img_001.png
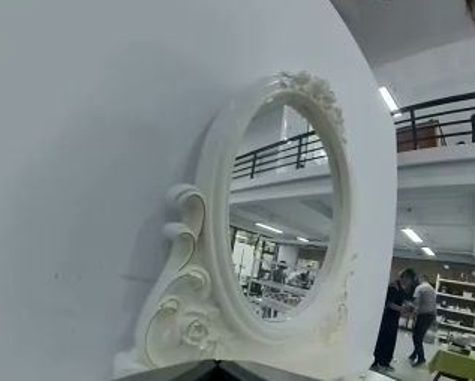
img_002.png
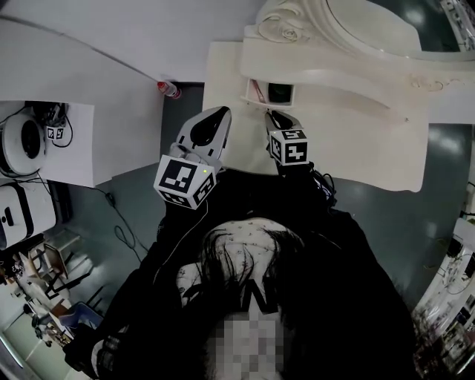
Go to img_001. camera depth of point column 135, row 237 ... 348 millimeters.
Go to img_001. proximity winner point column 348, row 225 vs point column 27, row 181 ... Point column 27, row 181.
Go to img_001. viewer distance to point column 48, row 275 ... 258 millimeters.
